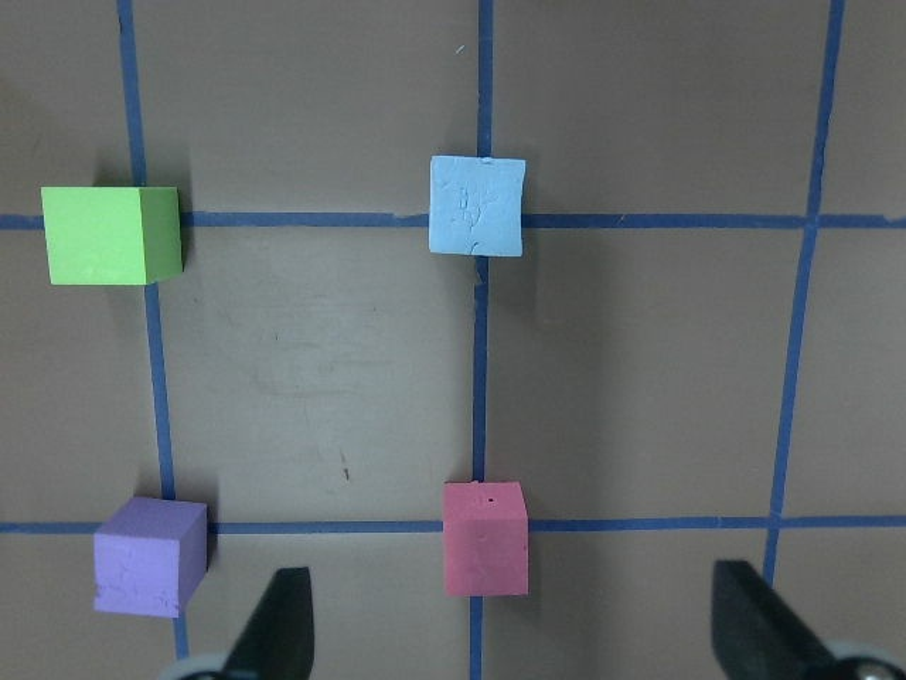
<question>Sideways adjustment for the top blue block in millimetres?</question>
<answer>Left: 2 mm</answer>
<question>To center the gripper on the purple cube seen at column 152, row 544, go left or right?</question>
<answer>Left</answer>
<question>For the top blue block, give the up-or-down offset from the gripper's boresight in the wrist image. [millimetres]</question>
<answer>Up: 122 mm</answer>
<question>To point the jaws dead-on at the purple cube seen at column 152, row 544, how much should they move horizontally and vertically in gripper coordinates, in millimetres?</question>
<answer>Left: 225 mm, down: 114 mm</answer>
